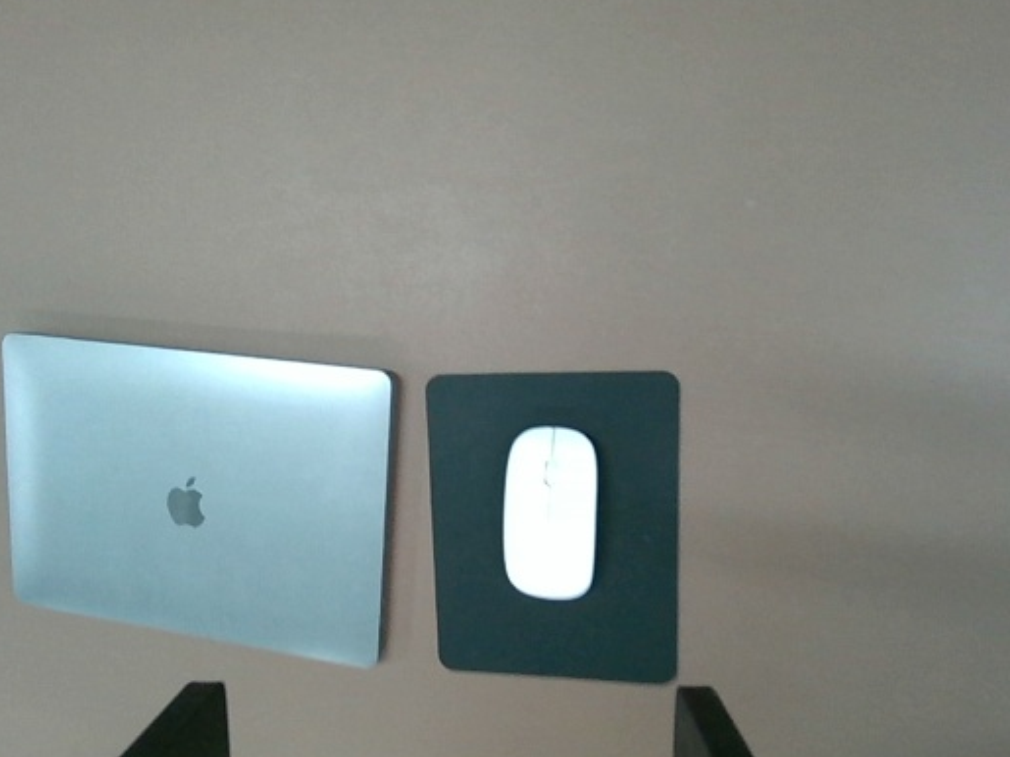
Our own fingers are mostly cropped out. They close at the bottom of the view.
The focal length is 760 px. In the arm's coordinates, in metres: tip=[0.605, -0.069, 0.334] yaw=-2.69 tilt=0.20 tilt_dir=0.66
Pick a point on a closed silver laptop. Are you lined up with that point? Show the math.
Closed silver laptop: pixel (201, 499)
Where the gripper would land: (583, 471)
Error right in the image ≈ -0.273 m
Error up in the image ≈ -0.027 m
Image right, in the arm's axes = (cos(yaw), sin(yaw)) = (cos(-2.69), sin(-2.69)) = (-0.900, -0.436)
Image up, in the arm's axes = (-sin(yaw), cos(yaw)) = (0.436, -0.900)
Move = error right · image right + error up · image up = -0.273 · (-0.900, -0.436) + (-0.027) · (0.436, -0.900) = (0.234, 0.143) m
New position = tip + move = (0.605, -0.069) + (0.234, 0.143) = (0.839, 0.074) m
Length of the move = √(0.234² + 0.143²) = 0.274 m
Lined up (within 0.02 m)? 0.274 ≥ 0.02, so no
